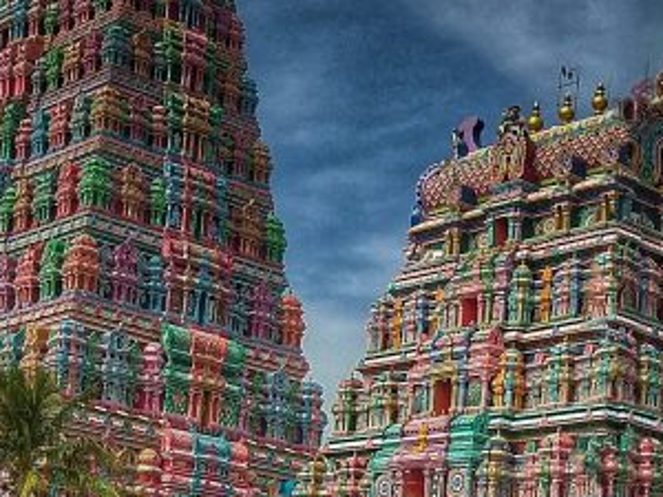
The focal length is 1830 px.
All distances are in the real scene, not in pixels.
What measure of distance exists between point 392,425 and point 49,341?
46.3ft

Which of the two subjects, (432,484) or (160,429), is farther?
(160,429)

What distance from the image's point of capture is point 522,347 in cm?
5857

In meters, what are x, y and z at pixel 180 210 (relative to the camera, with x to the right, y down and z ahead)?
(-5.87, -1.45, 71.59)

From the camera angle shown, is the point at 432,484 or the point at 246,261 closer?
the point at 432,484

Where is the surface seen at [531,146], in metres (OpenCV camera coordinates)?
(6.82, -3.47, 62.35)

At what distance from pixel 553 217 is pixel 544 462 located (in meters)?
9.45

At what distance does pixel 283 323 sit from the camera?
7481 cm

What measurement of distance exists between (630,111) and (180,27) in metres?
21.9

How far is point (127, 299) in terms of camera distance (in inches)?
2731

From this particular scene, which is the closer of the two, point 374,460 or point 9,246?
point 374,460

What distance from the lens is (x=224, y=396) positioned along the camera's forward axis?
71.1 metres

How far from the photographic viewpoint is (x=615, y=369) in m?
54.8

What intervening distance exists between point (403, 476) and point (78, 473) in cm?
1016

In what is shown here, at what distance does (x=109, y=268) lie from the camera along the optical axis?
69.1 m

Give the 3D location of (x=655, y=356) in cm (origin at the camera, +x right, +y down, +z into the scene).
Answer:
(1006, 336, 5643)

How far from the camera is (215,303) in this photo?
72.2 meters

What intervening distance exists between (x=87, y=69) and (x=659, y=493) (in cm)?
3062

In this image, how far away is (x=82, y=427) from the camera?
2590 inches

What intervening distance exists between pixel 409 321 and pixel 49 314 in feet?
45.7

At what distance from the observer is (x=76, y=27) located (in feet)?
244
